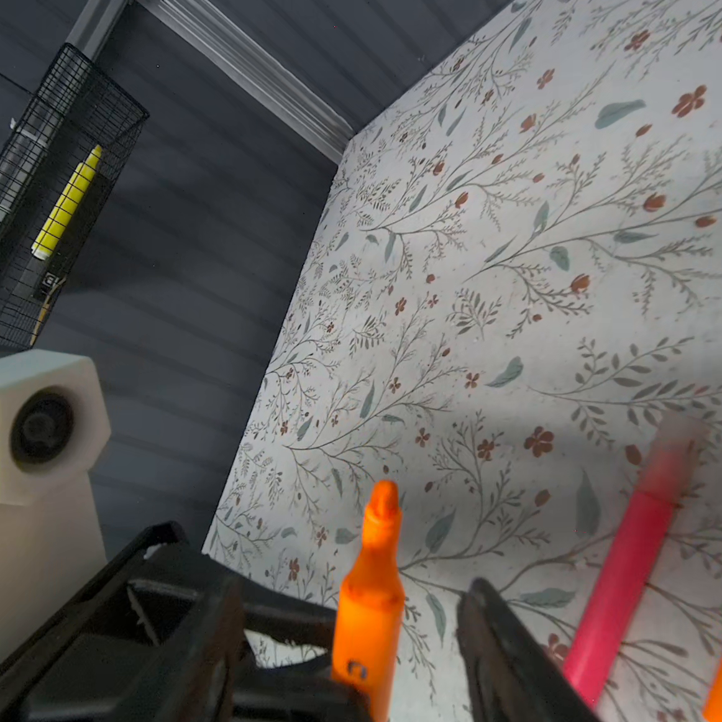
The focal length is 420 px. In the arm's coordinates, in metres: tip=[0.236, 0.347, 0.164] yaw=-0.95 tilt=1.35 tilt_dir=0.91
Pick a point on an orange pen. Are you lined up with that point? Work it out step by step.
Orange pen: at (363, 638)
Going straight down, the gripper lands at: (347, 602)
Gap right in the picture ≈ 0.001 m
Gap up in the picture ≈ -0.007 m
Picture right, in the arm's axes = (cos(yaw), sin(yaw)) = (cos(-0.95), sin(-0.95)) = (0.582, -0.813)
Picture up, in the arm's axes = (-sin(yaw), cos(yaw)) = (0.813, 0.582)
Move = gap right × picture right + gap up × picture up = 0.001 × (0.582, -0.813) + (-0.007) × (0.813, 0.582) = (-0.005, -0.005) m
Goal = tip + move = (0.236, 0.347) + (-0.005, -0.005) = (0.231, 0.342) m
Length of the move = √((-0.005)² + (-0.005)²) = 0.007 m
Lined up (within 0.02 m)? 0.007 < 0.02, so yes
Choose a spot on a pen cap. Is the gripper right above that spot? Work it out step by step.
Pen cap: at (682, 433)
Going straight down, the gripper lands at: (347, 602)
Gap right in the picture ≈ 0.054 m
Gap up in the picture ≈ 0.071 m
Picture right, in the arm's axes = (cos(yaw), sin(yaw)) = (cos(-0.95), sin(-0.95)) = (0.582, -0.813)
Picture up, in the arm's axes = (-sin(yaw), cos(yaw)) = (0.813, 0.582)
Move = gap right × picture right + gap up × picture up = 0.054 × (0.582, -0.813) + 0.071 × (0.813, 0.582) = (0.089, -0.003) m
Goal = tip + move = (0.236, 0.347) + (0.089, -0.003) = (0.325, 0.344) m
Length of the move = √(0.089² + (-0.003)²) = 0.089 m
Lined up (within 0.02 m)? 0.089 ≥ 0.02, so no
